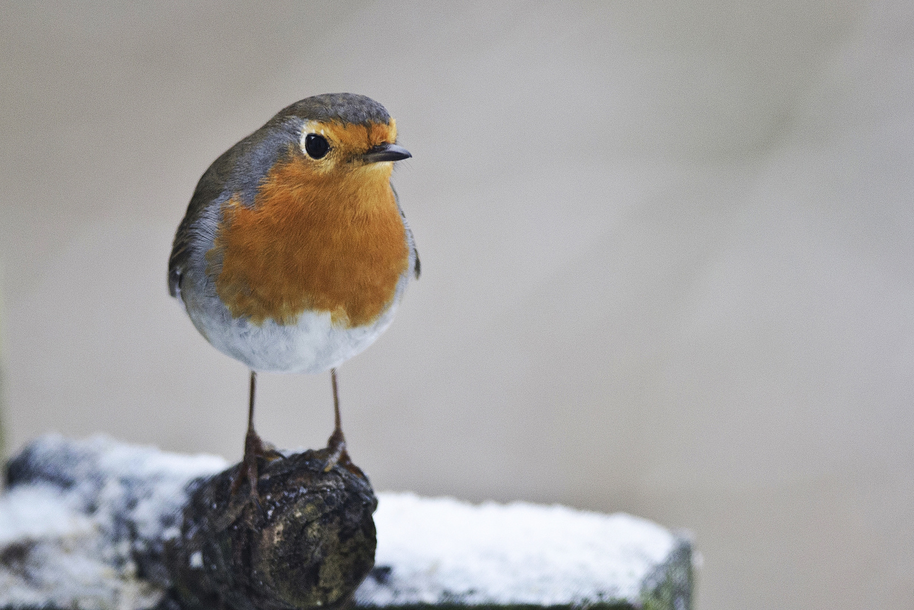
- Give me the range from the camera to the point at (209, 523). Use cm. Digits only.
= 38.7
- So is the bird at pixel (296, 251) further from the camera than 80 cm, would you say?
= no
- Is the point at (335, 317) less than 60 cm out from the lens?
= yes
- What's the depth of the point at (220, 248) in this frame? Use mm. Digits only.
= 387
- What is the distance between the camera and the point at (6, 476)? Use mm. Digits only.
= 510
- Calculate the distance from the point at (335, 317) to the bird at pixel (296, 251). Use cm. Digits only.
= 2.2
